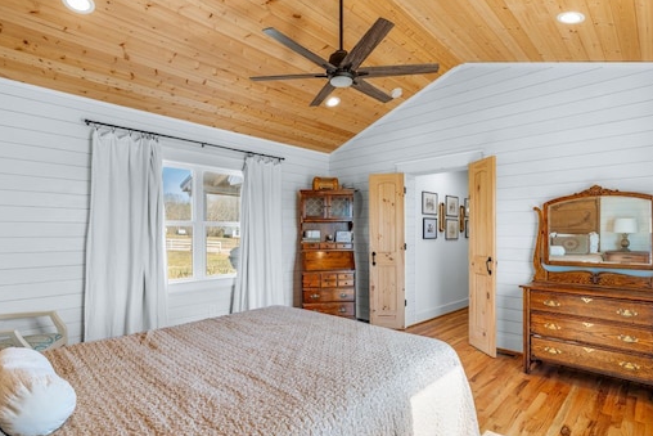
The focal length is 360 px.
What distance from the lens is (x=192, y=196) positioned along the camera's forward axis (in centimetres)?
424

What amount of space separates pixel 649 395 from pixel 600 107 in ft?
7.97

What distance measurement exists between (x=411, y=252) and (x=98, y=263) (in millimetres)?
3567

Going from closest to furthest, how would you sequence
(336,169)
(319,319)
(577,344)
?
(319,319)
(577,344)
(336,169)

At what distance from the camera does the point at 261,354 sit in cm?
172

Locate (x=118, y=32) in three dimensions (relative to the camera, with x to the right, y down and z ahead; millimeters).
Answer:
(-1522, -1355, 2819)

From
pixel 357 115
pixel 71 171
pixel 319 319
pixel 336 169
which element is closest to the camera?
pixel 319 319

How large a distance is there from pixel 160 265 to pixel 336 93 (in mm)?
2586

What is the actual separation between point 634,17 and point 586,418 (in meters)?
2.69

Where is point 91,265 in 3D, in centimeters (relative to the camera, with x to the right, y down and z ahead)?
(-211, 44, 333)

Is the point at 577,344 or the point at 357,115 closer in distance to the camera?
the point at 577,344

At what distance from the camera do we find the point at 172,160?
13.2ft

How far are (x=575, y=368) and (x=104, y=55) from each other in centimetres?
472

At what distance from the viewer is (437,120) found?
433cm

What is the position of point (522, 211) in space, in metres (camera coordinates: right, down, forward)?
(2.02, -0.06, 3.60)

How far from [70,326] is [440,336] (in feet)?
12.7

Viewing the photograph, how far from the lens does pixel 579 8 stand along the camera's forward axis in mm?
2376

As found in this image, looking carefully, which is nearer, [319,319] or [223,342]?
[223,342]

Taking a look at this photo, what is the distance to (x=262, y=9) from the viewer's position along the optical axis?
2.80m

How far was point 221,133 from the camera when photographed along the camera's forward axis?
437 cm

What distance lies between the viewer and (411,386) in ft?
4.73

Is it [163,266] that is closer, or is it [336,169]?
[163,266]

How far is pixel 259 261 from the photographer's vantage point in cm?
447
